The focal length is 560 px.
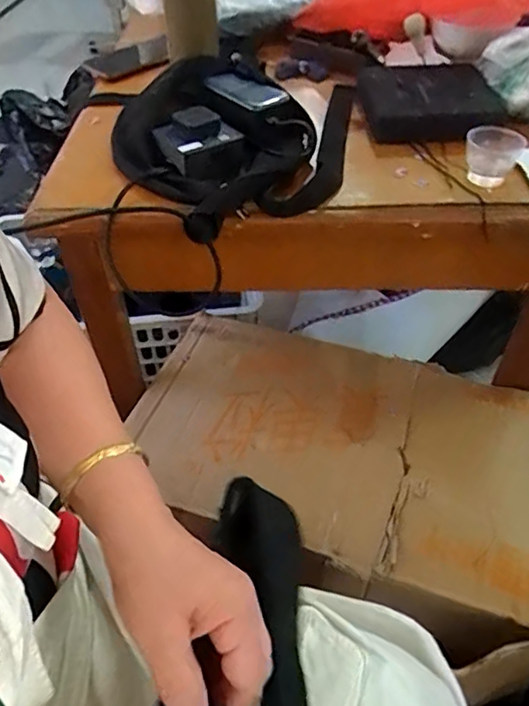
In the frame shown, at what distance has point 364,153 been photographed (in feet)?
2.093

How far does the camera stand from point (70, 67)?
2.287m

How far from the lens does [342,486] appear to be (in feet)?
2.148

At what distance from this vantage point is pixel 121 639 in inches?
16.40

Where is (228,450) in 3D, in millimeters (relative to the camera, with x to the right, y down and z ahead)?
(-45, 121, 696)

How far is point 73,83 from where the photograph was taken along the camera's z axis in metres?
1.959

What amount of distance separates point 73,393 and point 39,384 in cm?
2.2

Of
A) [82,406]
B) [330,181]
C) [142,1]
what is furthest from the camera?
[142,1]

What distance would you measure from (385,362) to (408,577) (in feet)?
0.939

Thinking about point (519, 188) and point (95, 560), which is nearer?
point (95, 560)

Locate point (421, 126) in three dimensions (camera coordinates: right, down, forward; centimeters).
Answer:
(18.2, -26.2, 65.0)

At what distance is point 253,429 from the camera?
0.702 meters

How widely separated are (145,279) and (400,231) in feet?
0.979

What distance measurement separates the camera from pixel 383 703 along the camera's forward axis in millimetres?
382

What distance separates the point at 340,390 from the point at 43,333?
45.2cm

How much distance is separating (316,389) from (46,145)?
1.435 metres

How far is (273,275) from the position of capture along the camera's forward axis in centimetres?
61.4

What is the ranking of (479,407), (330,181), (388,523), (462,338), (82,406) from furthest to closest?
(462,338), (479,407), (388,523), (330,181), (82,406)

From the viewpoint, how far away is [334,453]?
2.230ft

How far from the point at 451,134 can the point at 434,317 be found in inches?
23.68

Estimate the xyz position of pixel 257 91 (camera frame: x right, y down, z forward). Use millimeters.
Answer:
(-8, -293, 628)

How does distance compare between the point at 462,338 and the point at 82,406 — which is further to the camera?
the point at 462,338

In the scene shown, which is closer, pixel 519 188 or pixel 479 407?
pixel 519 188
